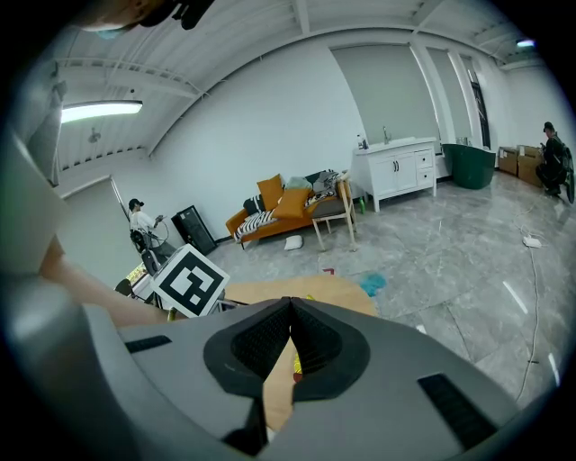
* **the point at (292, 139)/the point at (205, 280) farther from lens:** The point at (292, 139).
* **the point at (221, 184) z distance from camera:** 2.25 meters.
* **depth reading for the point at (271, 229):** 1.77 meters.
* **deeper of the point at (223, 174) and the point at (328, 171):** The point at (223, 174).
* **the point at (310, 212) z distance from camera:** 1.53 meters.
